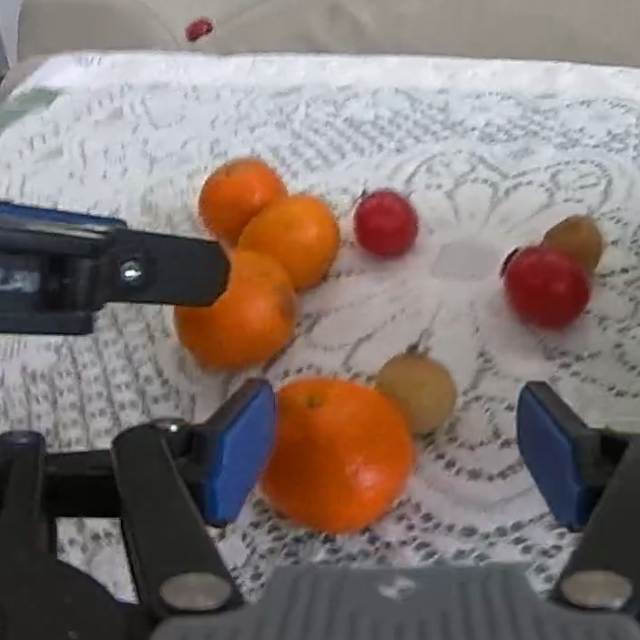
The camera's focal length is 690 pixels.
Sweeping a sheet leftward across the whole view, which ends up covered first: the red fruit at [545, 287] or the yellow fruit at [414, 381]? the red fruit
If each half of the frame held a separate inventory, which half's inventory, right or left, would be missing the red fruit at [545, 287]? left
